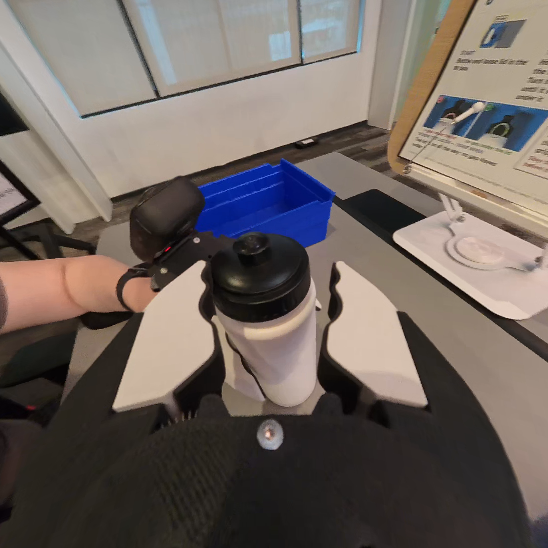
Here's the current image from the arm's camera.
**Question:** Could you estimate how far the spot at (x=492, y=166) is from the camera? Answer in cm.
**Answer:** 26.2 cm

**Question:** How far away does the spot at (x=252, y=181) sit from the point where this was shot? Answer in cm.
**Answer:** 53.0 cm

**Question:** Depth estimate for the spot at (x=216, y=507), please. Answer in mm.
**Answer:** 41 mm

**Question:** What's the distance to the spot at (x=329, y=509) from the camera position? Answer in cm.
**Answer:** 4.0 cm

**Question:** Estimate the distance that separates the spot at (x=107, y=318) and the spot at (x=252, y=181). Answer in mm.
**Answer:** 399 mm

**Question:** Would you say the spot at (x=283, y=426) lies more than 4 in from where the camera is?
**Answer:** no

